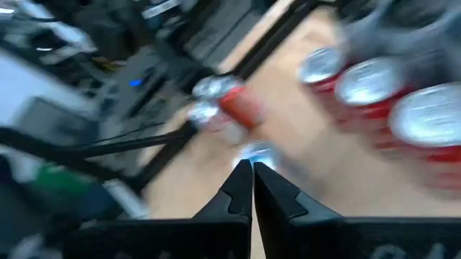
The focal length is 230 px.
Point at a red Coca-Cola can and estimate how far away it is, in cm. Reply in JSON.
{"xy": [373, 83], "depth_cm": 22.6}
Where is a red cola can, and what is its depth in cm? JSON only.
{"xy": [324, 65], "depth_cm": 27.7}
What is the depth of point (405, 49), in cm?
21.0
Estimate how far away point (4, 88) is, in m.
2.58
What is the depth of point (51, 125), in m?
2.72
